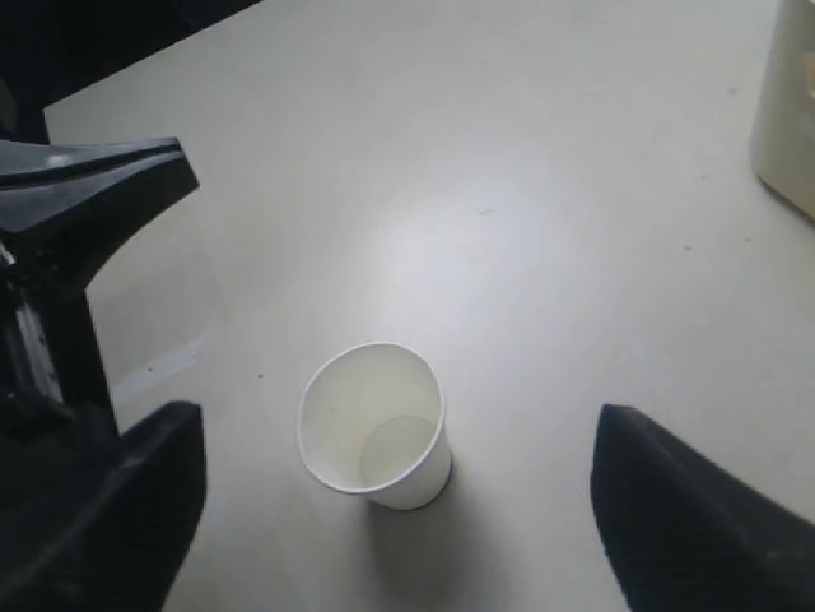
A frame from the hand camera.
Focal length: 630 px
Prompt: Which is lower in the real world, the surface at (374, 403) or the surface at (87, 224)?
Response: the surface at (374, 403)

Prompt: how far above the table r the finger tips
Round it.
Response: about 9 inches

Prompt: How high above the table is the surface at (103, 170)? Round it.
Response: about 8 inches

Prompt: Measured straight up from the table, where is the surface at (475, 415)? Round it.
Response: about 0 inches

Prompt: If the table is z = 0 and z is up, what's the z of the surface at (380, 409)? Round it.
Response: about 1 inch

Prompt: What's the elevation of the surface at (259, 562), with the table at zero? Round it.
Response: about 0 inches

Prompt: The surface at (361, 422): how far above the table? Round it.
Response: about 1 inch

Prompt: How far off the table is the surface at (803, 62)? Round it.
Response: about 4 inches

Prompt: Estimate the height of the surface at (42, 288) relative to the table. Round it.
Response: about 7 inches

